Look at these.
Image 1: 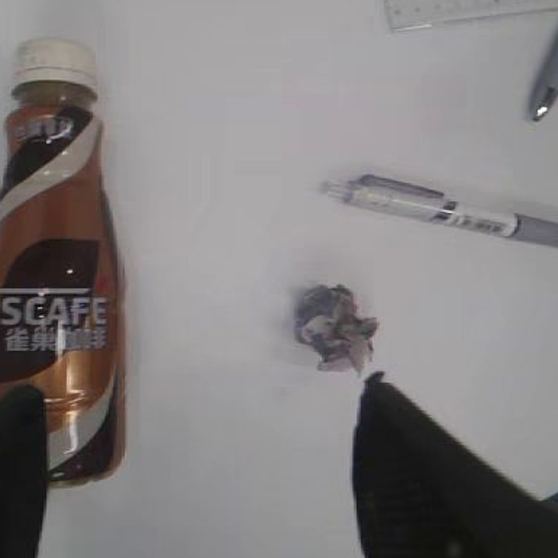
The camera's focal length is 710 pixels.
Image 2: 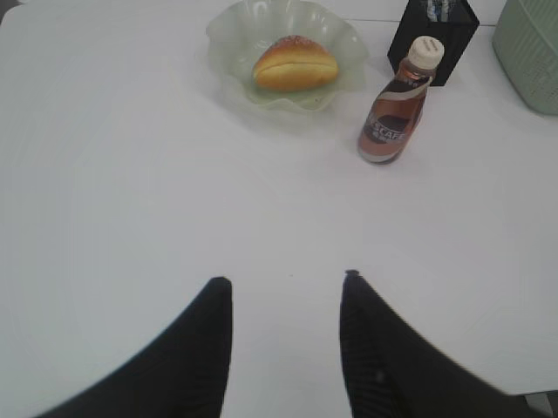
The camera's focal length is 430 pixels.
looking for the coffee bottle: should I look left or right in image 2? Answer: right
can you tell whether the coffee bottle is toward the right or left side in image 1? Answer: left
